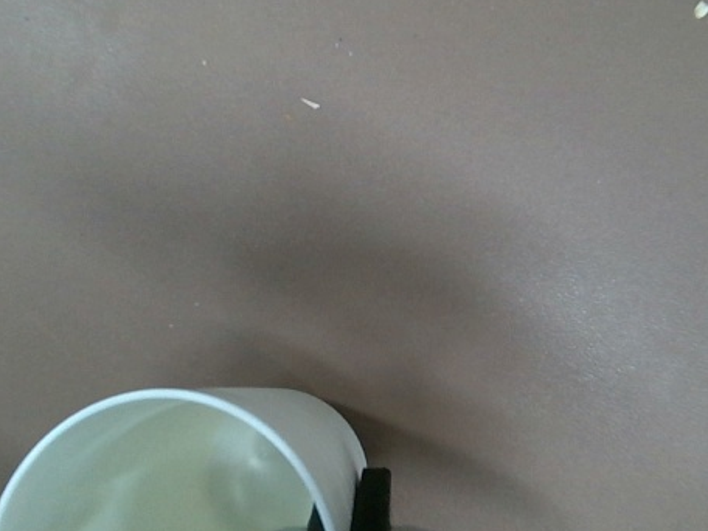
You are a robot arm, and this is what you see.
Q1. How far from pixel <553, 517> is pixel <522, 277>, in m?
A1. 0.078 m

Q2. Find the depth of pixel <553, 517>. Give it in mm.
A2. 185 mm

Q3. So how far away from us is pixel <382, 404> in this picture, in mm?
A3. 194 mm

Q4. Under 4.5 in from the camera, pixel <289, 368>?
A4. No

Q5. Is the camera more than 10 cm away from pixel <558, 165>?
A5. Yes

